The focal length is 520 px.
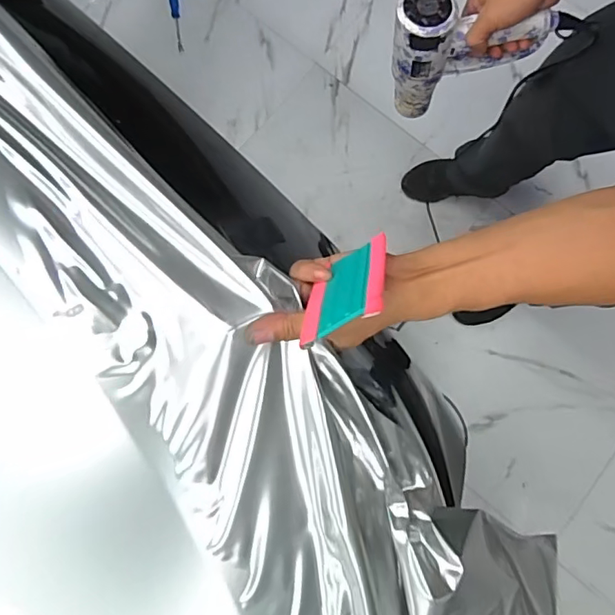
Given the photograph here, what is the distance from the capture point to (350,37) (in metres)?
1.349

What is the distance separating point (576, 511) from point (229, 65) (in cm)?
142.9

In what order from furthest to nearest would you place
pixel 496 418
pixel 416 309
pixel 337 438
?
pixel 496 418 → pixel 337 438 → pixel 416 309

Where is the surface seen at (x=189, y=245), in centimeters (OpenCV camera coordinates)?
(-9.7, -5.7, 45.0)

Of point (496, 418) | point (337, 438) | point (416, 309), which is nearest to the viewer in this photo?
point (416, 309)

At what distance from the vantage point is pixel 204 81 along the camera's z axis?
1.326 meters

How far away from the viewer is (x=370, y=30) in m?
1.343

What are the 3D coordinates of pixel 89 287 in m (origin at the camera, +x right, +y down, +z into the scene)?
(-0.167, -0.021, 0.428)

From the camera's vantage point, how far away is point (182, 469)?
17.16 inches

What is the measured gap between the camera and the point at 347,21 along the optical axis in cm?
134.6

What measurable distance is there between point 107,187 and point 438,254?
28.7 centimetres

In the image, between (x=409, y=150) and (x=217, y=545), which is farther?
(x=409, y=150)

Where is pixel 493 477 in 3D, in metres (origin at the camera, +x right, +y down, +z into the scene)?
(0.457, 0.395, 1.318)

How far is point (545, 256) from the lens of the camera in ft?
1.315

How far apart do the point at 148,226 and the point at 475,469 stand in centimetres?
112.2

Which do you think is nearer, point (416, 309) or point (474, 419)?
point (416, 309)

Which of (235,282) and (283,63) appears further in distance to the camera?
(283,63)

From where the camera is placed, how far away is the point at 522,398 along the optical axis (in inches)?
51.23

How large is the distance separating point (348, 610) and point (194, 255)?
30.6 centimetres

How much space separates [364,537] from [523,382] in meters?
0.959

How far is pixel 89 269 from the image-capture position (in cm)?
43.0

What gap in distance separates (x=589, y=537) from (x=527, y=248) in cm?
116.7

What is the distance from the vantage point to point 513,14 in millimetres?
495
